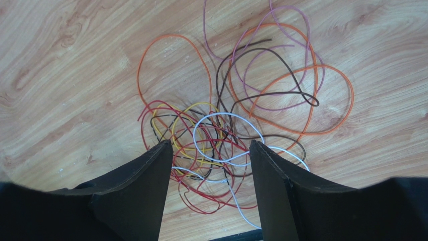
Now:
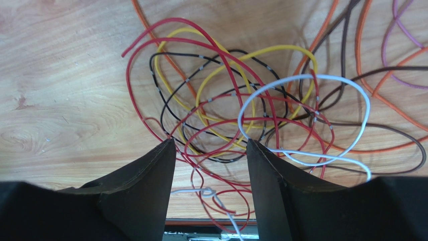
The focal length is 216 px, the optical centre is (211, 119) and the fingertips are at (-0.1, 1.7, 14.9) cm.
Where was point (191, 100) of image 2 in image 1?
[172, 139]
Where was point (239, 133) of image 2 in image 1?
[199, 153]
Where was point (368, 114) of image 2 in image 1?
[258, 130]
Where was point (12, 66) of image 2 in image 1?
[89, 137]
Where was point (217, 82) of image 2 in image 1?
[181, 126]
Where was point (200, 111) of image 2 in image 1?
[176, 144]
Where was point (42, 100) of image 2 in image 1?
[100, 155]
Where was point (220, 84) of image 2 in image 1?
[182, 126]
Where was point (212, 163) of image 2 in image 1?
[192, 181]
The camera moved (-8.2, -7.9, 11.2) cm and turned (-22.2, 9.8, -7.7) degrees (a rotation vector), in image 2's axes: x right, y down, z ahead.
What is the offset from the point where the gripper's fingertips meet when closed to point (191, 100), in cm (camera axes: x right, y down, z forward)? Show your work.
Same point in image 1: (172, 139)
Lens distortion: small
Without the rotation = (172, 139) rotated by (22.2, -9.8, 7.7) degrees = (132, 43)
Disparity in x = 132 - 191 = -59 px
Pixels from centre = 132 - 211 = -79 px
Depth = (focal length * move right - pixels from centre * move ahead) / disparity = (216 * (-8.2) - (-79) * 11.2) / (-59) = (-1771.2 - (-884.8)) / (-59) = -886.4 / (-59) = 15.0 cm
Right of the camera = (x - centre x) * depth / focal length = (191 - 211) * 15.0 / 216 = -1.4 cm
Down from the camera = (y - centre y) * depth / focal length = (100 - 119) * 15.0 / 216 = -1.3 cm
From the fingertips = (right, down, depth) - fingertips = (-1.4, -1.3, 15.0) - (-0.1, 1.7, 14.9) = (-1.3, -3.0, 0.1) cm
Between the fingers? no
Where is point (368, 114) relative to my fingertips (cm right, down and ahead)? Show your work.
Same point in image 1: (258, 130)
Lens distortion: small
Without the rotation = (258, 130) rotated by (22.2, -9.8, 7.7) degrees = (225, 48)
Disparity in x = 225 - 368 = -143 px
Pixels from centre = 225 - 211 = 14 px
Depth = (focal length * move right - pixels from centre * move ahead) / disparity = (216 * (-8.2) - 14 * 11.2) / (-143) = (-1771.2 - 156.8) / (-143) = -1928 / (-143) = 13.5 cm
Right of the camera ~ 10.0 cm
Down from the camera ~ -0.3 cm
From the fingertips = (right, down, depth) - fingertips = (10.0, -0.3, 13.5) - (-0.1, 1.7, 14.9) = (10.1, -2.0, -1.4) cm
Between the fingers? no
